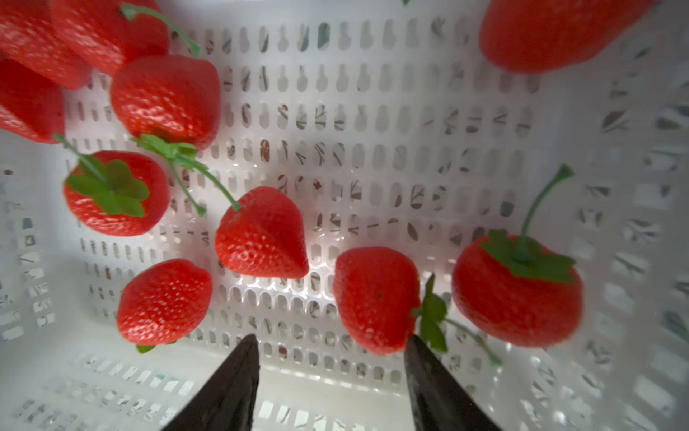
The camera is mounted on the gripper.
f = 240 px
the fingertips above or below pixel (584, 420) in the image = above
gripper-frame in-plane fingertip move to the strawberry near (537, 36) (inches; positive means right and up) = [2, 4]
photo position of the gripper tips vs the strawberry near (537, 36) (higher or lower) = lower
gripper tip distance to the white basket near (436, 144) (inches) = 4
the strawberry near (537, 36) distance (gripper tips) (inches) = 5
